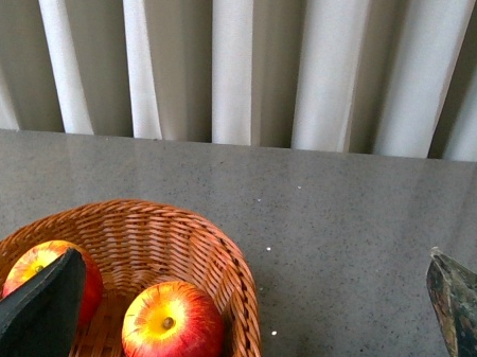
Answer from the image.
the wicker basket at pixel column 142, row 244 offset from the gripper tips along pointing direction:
9.7 inches.
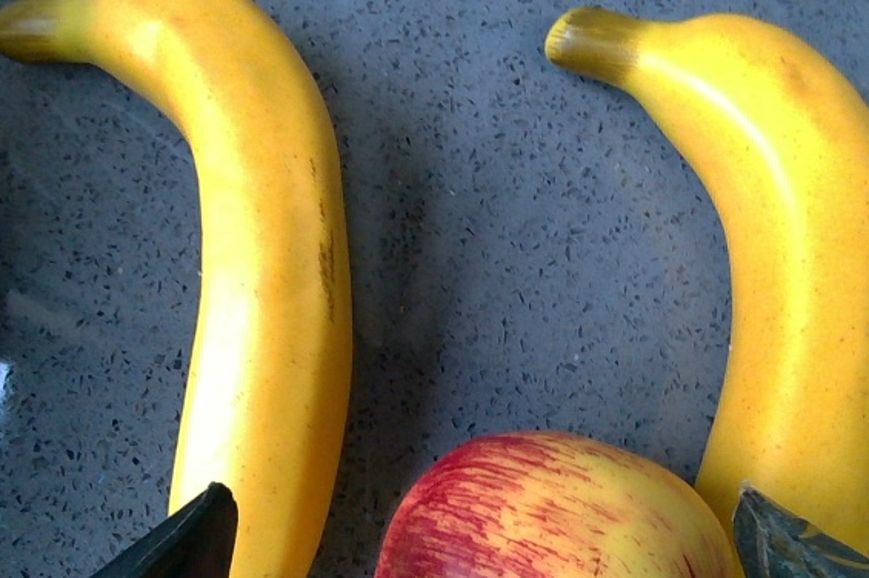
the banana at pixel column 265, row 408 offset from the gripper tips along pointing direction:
1.3 inches.
